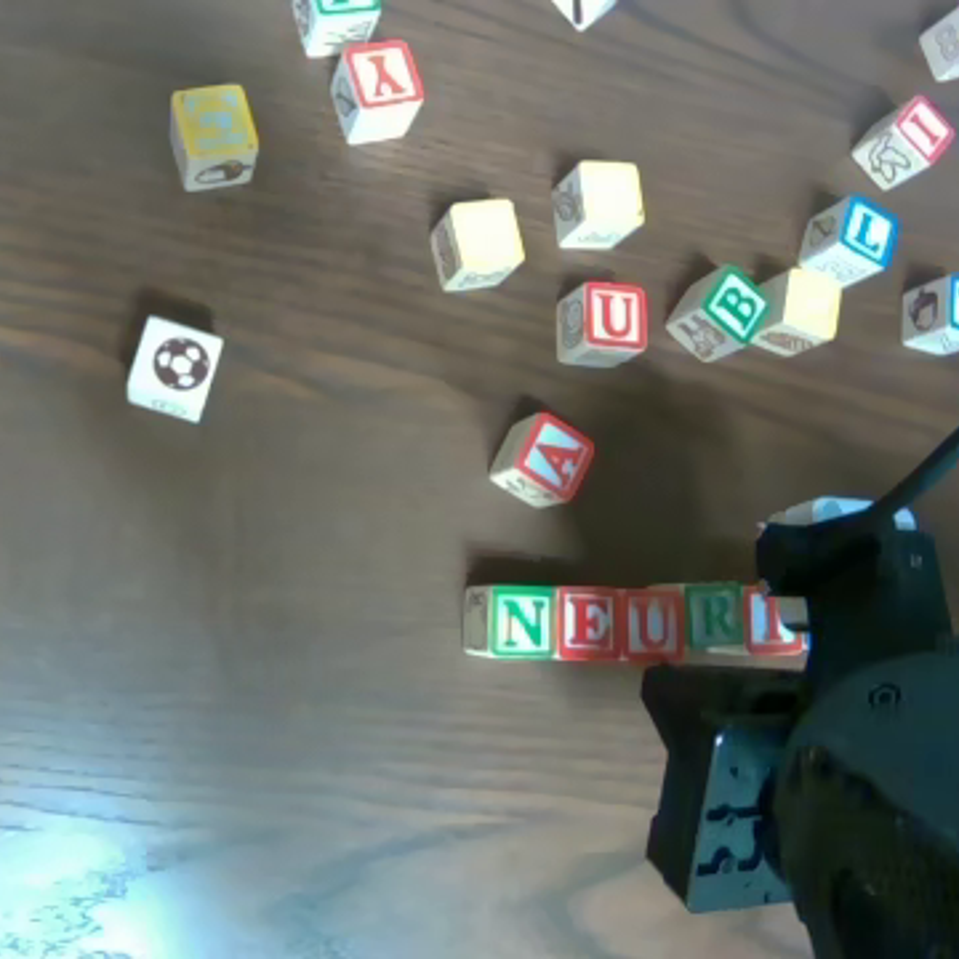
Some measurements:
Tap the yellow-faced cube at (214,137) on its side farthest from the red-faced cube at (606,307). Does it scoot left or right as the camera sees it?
Right
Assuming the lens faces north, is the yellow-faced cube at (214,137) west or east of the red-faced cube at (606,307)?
West
